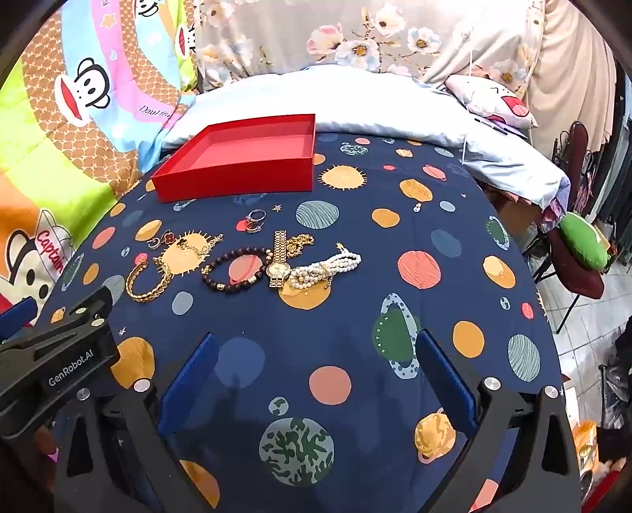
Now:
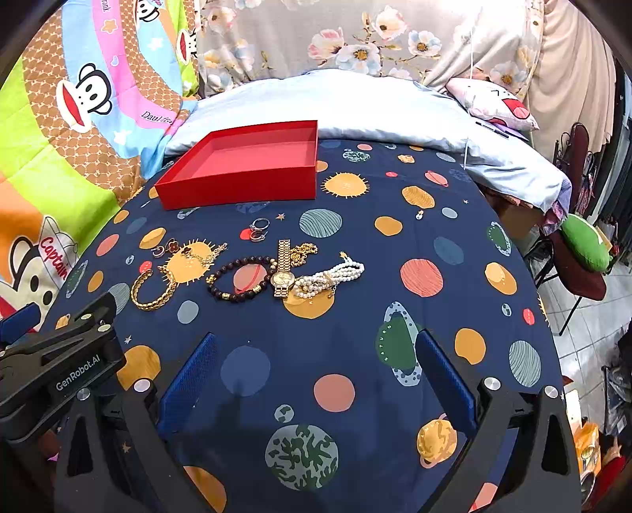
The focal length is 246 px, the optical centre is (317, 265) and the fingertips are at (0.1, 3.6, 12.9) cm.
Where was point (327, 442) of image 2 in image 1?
[322, 436]
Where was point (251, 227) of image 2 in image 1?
[247, 218]
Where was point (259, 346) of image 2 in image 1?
[254, 337]
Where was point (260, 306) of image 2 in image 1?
[255, 296]
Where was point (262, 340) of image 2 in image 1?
[257, 331]
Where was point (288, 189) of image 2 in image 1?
[285, 181]
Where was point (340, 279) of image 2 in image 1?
[336, 270]
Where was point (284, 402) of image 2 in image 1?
[279, 394]
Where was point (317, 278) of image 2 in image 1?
[313, 268]
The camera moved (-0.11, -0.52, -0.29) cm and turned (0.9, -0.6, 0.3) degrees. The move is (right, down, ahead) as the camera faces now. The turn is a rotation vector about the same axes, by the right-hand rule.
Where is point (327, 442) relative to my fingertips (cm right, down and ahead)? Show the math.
Same point in image 1: (322, 436)
Lens distortion: too large to triangulate
Estimated depth ≈ 13.8 cm
Right of the camera ≈ 0.7 cm
Down from the camera ≈ 12.3 cm
Offset = (right, down, depth) - fingertips = (0.7, 12.3, 13.8) - (0.1, 3.6, 12.9) = (0.6, 8.7, 0.9) cm
Would closing now pinch that exact spot? no
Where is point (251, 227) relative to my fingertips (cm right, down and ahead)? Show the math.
Same point in image 1: (247, 218)
Lens distortion: small
With the camera's turn undone = (247, 218) rotated by (-0.9, 0.6, -0.3) degrees = (250, 222)
Parallax in y = 222 - 227 = -5 px, too small to triangulate
Estimated depth ≈ 28.3 cm
Right of the camera ≈ -7.8 cm
Down from the camera ≈ -4.6 cm
Offset = (right, down, depth) - fingertips = (-7.8, -4.6, 28.3) - (0.1, 3.6, 12.9) = (-7.9, -8.2, 15.4) cm
Would closing now pinch that exact spot? no
